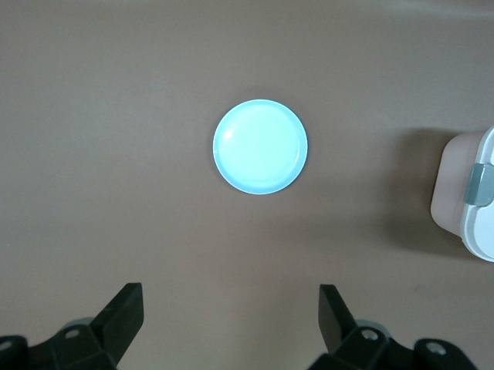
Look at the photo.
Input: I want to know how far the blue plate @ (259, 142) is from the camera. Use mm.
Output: about 599 mm
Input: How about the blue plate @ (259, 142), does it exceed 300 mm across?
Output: no
